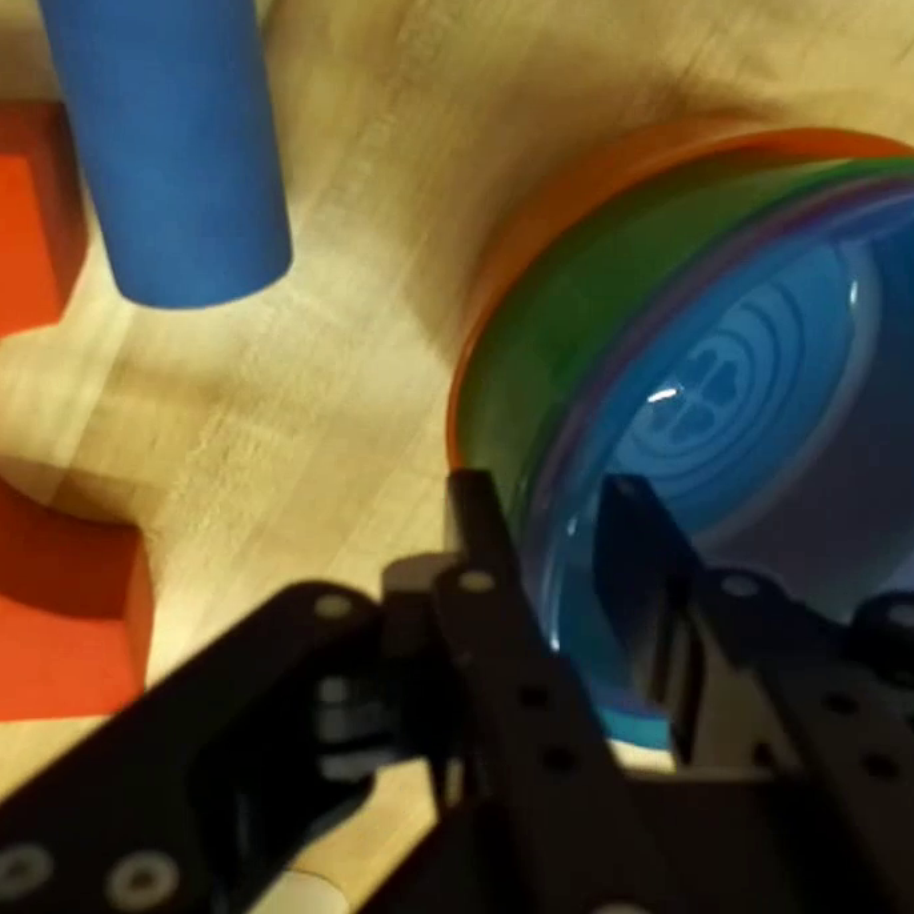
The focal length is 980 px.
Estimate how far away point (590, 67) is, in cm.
21.2
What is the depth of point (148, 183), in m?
0.182
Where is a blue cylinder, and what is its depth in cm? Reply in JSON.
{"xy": [144, 12], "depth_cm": 16.5}
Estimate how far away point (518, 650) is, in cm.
10.5
